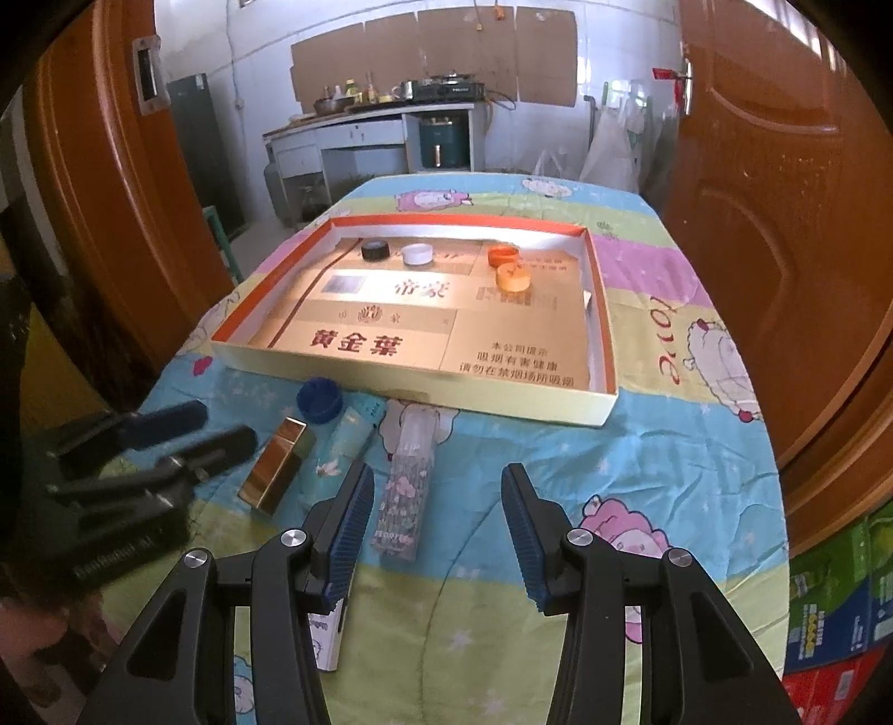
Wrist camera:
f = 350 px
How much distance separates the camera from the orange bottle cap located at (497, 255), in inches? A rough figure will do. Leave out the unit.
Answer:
13
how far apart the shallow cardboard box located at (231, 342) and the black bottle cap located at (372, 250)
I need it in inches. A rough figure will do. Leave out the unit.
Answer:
7
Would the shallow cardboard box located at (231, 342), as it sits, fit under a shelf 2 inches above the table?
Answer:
Yes.
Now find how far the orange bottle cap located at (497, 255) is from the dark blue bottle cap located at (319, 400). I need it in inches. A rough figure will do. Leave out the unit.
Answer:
9
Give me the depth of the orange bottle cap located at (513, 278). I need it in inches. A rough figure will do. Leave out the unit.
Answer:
11
